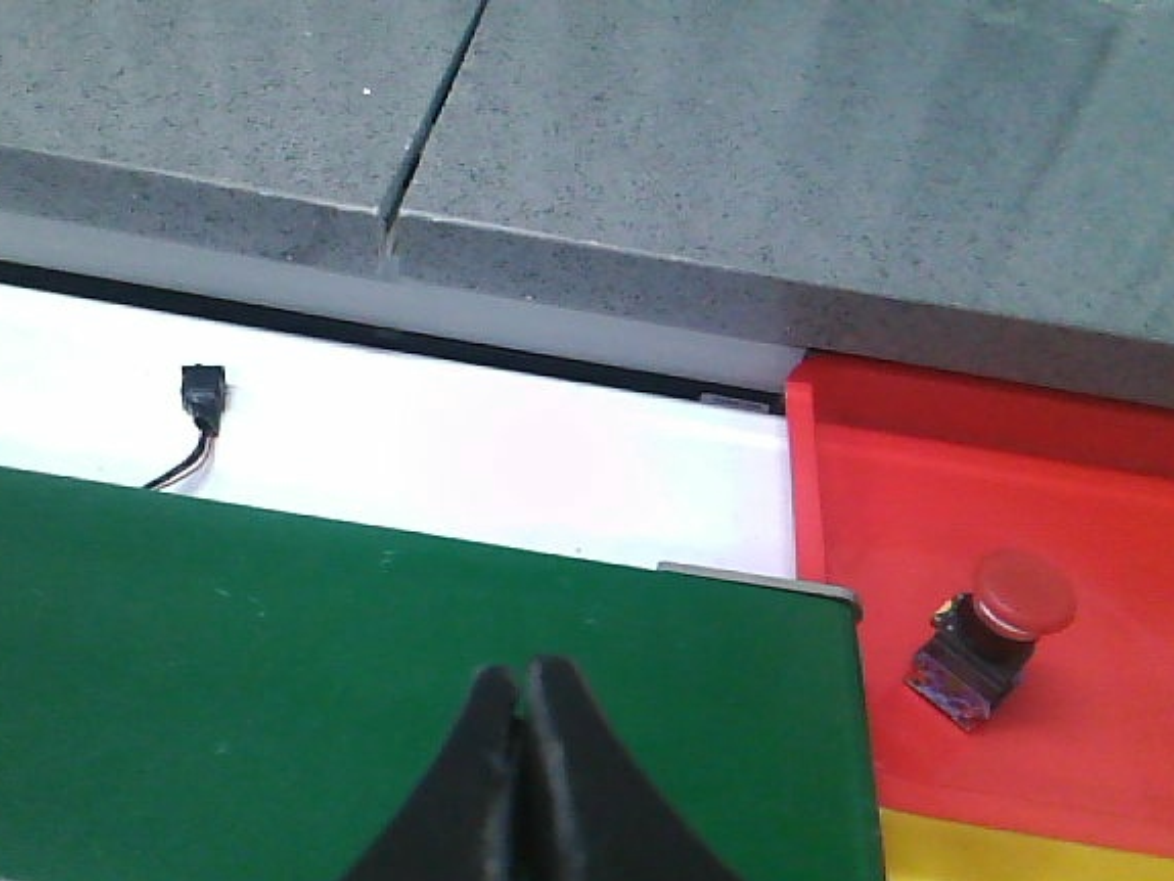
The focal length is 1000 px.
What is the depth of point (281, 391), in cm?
52.8
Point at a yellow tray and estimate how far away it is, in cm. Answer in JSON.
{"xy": [956, 873], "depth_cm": 38.0}
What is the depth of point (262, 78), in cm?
55.8
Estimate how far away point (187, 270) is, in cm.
54.6
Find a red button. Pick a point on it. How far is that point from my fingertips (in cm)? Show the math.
Where the fingertips would meet: at (545, 743), depth ≈ 11.7 cm
Red button: at (1023, 593), depth ≈ 38.4 cm
Ahead = object depth - fingertip depth = 38.4 - 11.7 = 26.7 cm
Right of the fingertips ≈ 18.8 cm
Down from the fingertips ≈ 1.6 cm
Distance = √(ahead² + right² + down²) = √(26.7² + 18.8² + 1.6²) = 32.7 cm
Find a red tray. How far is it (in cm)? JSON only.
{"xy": [927, 471], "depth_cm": 53.1}
